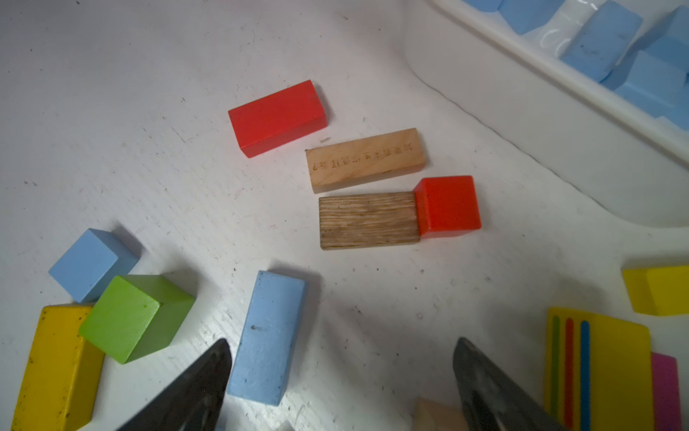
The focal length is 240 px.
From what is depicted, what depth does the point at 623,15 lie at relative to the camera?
0.579ft

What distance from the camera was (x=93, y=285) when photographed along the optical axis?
13.7 centimetres

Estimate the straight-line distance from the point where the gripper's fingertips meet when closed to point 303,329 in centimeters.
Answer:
5.9

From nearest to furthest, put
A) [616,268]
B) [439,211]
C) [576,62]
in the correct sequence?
[439,211], [616,268], [576,62]

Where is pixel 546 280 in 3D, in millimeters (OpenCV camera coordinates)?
(129, 40, 152)

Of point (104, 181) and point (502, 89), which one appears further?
point (104, 181)

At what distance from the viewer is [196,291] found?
15.1 cm

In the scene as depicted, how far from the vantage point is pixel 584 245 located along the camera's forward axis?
157mm

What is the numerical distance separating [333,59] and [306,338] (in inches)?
7.42

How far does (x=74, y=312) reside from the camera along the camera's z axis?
13.5 cm

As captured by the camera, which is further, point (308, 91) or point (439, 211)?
point (308, 91)

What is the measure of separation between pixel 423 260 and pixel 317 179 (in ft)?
0.271

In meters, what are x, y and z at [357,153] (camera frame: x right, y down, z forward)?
(0.010, -0.035, 0.156)

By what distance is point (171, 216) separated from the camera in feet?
0.531

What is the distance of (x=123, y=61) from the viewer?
7.48 inches

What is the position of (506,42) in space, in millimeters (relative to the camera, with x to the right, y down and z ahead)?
(79, -76, 116)

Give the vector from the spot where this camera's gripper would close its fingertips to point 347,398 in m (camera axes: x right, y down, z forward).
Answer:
(0.002, 0.048, 0.043)

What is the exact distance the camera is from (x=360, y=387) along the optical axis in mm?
139

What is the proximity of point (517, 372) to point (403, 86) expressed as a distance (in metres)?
0.190

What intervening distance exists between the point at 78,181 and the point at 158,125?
6.4cm

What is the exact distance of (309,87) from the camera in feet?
0.548

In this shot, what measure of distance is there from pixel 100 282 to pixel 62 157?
100mm

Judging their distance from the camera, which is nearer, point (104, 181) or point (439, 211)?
point (439, 211)

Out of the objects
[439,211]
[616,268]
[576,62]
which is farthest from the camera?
[576,62]

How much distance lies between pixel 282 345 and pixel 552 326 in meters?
0.156

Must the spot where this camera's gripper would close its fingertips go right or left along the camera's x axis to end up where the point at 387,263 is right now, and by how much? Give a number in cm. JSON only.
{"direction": "right", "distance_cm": 2.8}

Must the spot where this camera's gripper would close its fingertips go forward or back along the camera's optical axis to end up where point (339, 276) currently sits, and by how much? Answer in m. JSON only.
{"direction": "forward", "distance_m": 0.058}
